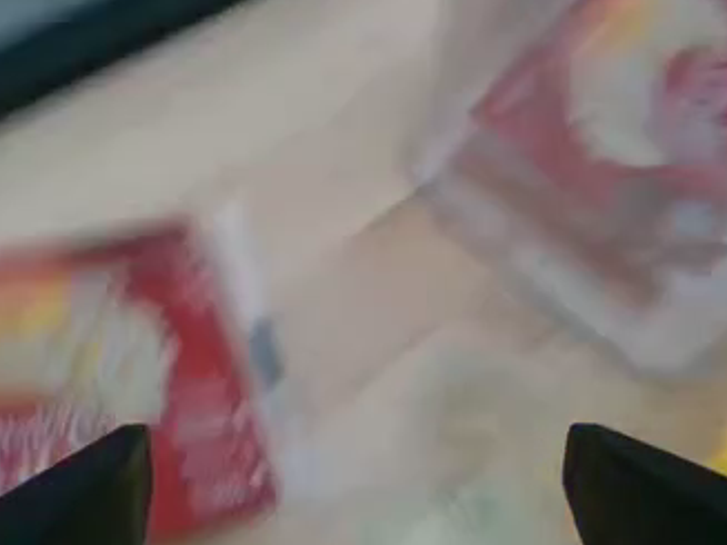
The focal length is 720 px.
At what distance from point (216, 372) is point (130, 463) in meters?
0.140

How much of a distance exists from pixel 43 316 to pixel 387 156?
0.150 meters

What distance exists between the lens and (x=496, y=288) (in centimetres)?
28.1

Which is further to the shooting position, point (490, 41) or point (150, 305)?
point (490, 41)

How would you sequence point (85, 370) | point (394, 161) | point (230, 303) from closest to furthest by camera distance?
point (85, 370)
point (230, 303)
point (394, 161)

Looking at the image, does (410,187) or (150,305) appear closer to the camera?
(150,305)

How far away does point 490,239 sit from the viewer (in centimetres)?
29.1

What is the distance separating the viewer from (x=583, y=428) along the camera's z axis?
10.7cm

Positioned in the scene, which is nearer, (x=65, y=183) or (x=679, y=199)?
(x=65, y=183)

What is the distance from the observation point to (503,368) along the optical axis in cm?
26.6

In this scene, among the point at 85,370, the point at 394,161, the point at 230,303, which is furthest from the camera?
the point at 394,161

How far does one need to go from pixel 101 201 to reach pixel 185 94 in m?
0.061

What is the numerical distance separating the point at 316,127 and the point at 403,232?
5.7 centimetres

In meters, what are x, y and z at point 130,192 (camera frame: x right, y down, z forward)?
(-0.087, -0.030, 0.264)

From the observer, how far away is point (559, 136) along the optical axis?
32.5 cm

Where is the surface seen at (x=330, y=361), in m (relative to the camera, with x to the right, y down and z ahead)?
(-0.012, 0.031, 0.251)

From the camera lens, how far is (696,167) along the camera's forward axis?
333 millimetres

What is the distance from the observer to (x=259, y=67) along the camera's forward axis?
0.307m

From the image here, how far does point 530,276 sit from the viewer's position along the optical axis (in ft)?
0.941

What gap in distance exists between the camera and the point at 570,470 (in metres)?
0.109

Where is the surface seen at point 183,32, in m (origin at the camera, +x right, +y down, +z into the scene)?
(-0.076, -0.101, 0.305)

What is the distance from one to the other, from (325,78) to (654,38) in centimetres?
16.7

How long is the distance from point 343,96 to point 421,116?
3.4 cm
